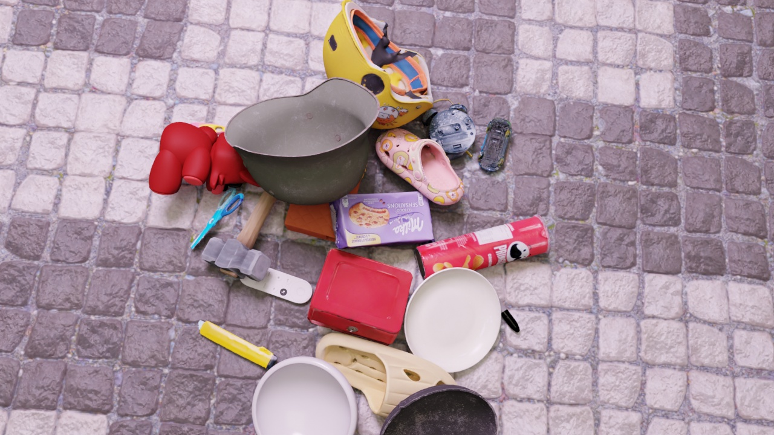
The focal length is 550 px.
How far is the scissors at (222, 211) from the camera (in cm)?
99.1
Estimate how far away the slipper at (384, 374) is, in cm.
91.5
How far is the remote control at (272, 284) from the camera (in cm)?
99.5
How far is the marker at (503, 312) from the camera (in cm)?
99.9
